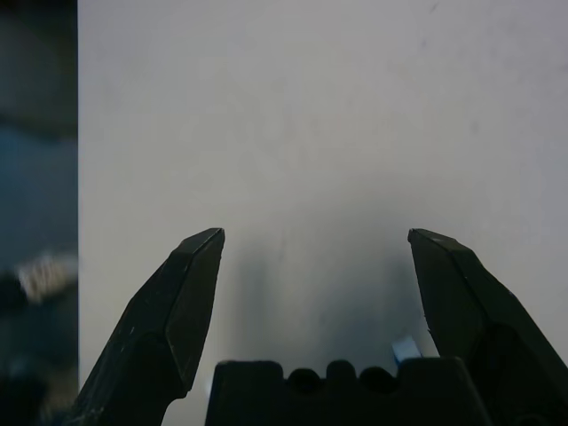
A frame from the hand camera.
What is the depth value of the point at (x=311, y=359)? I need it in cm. approximately 17 cm
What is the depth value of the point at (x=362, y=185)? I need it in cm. approximately 17 cm
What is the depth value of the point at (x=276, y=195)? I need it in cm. approximately 17 cm
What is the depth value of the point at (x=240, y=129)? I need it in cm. approximately 17 cm
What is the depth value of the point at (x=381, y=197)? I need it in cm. approximately 17 cm
